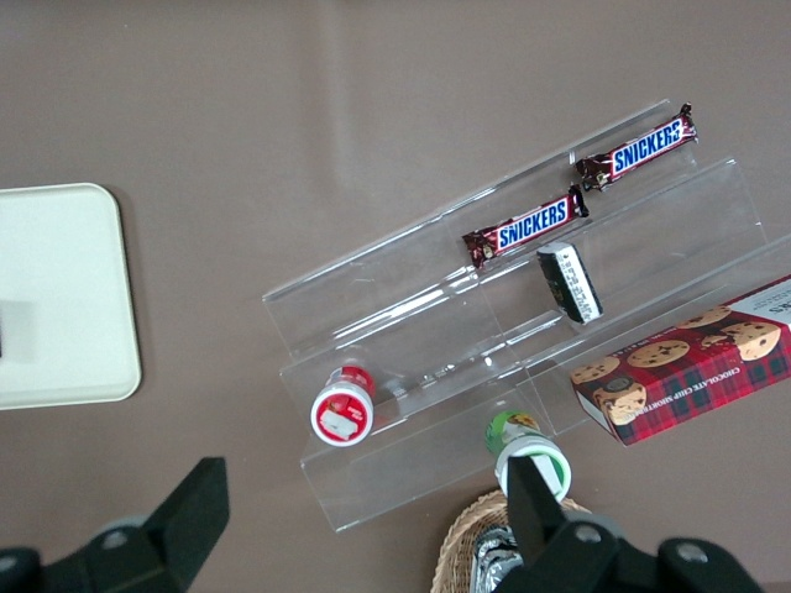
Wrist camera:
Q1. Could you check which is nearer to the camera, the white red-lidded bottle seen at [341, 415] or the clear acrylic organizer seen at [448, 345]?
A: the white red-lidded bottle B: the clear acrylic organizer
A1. A

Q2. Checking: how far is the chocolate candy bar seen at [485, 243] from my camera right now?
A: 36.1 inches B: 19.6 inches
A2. B

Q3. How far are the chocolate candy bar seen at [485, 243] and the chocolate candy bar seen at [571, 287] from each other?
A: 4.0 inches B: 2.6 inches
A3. A

